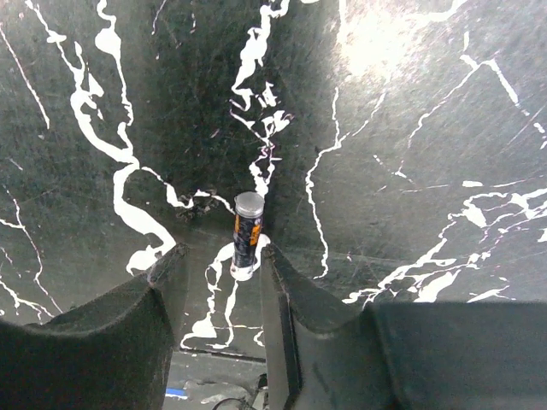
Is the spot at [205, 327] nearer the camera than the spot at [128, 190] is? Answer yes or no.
no
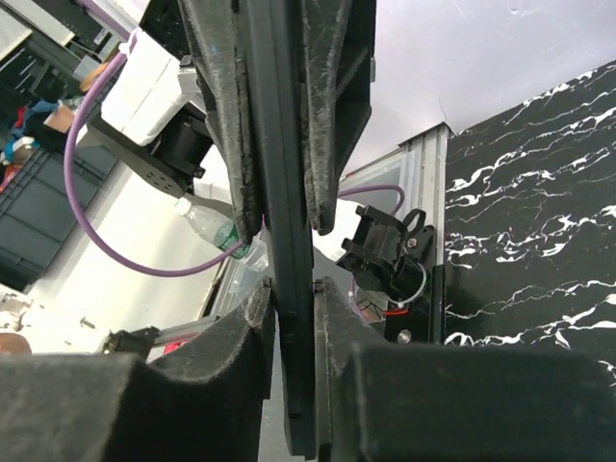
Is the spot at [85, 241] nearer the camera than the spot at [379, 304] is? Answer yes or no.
no
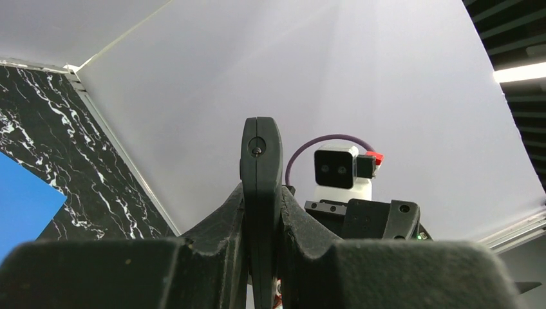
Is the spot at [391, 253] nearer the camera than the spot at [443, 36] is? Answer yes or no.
yes
